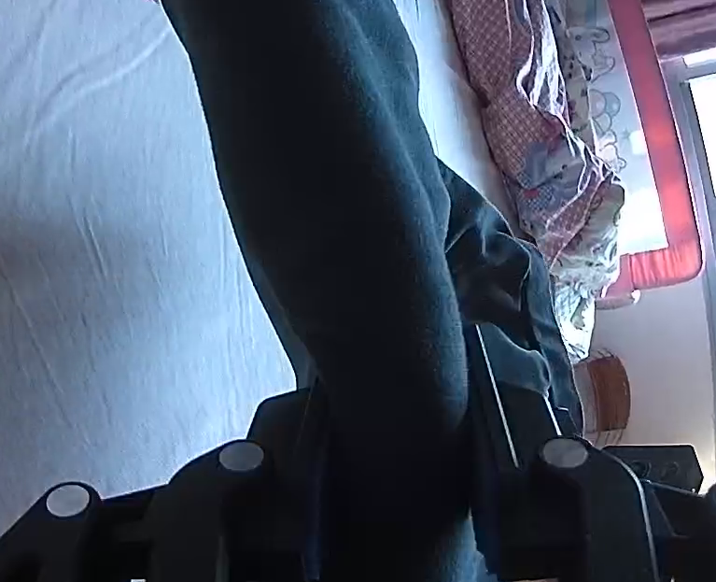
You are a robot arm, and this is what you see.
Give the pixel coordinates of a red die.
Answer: I can't tell, because I don't see any red die.
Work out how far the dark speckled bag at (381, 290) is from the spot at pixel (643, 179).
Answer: I'd need a view that shows the dark speckled bag, and this one doesn't.
